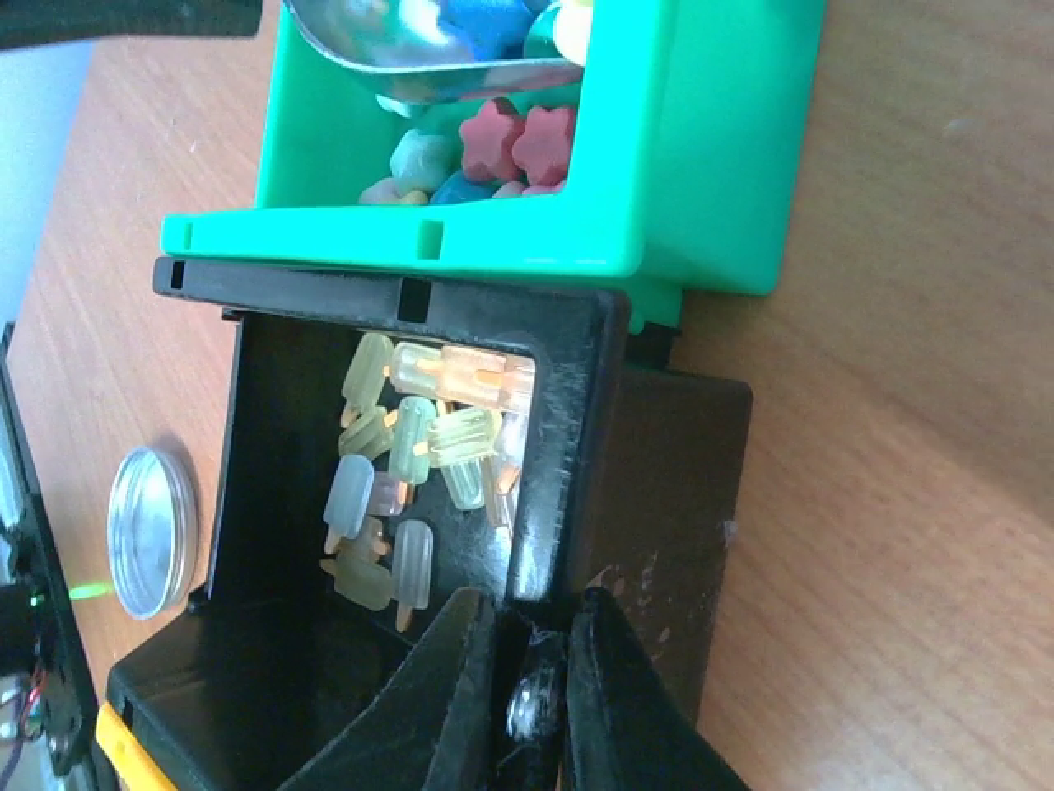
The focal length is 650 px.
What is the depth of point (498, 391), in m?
0.173
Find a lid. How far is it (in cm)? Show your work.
Location: (152, 519)
Opposite edges: (152, 449), (152, 615)
Size in the image = 615 - 449 = 166 px
Actual size ≈ 8.6 cm
Depth = focal length · actual size / size in the image = 650 · 8.6 / 166 = 33.7 cm
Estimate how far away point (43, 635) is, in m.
0.437
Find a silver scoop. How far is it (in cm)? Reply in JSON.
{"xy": [392, 42], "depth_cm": 14.4}
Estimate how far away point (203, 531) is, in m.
0.312
